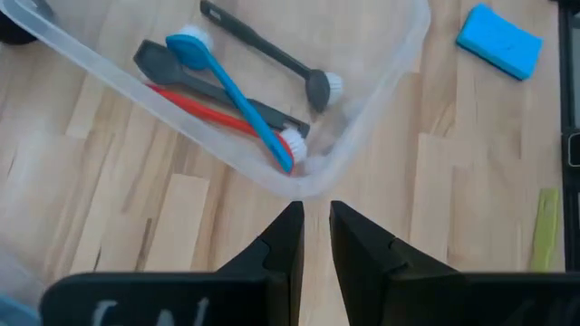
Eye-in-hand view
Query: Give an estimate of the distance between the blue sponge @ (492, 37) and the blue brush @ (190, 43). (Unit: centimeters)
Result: around 37.9cm
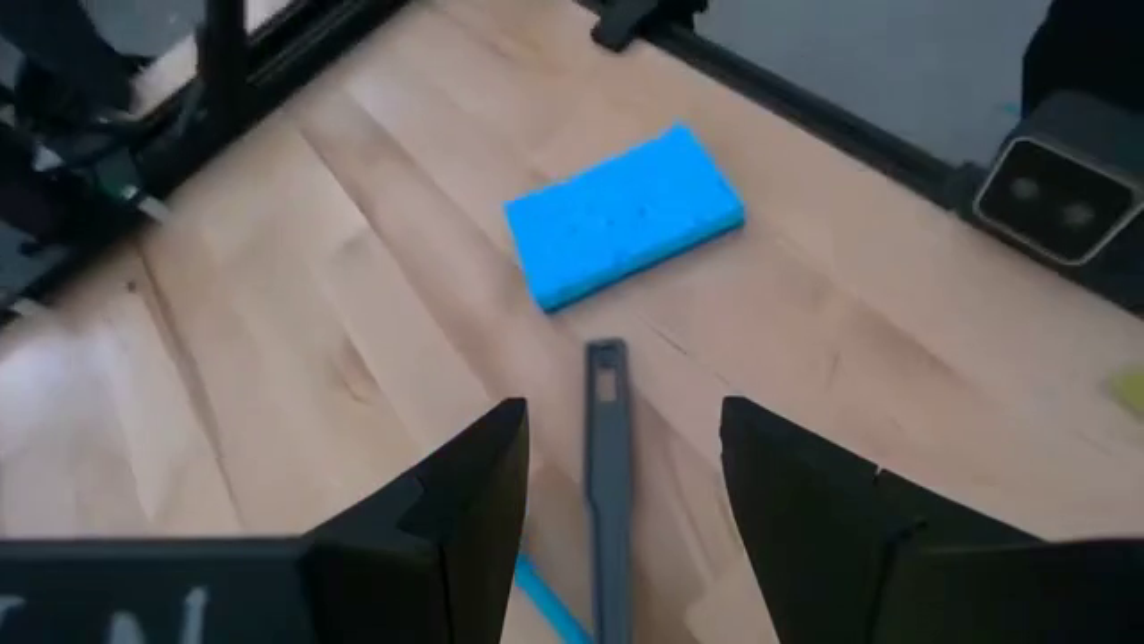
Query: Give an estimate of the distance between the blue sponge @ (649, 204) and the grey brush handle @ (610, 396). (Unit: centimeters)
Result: around 9.2cm
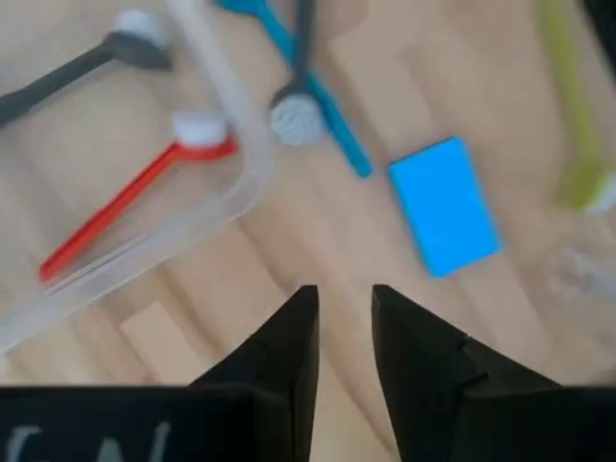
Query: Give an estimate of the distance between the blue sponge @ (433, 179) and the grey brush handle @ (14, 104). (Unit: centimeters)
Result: around 33.5cm
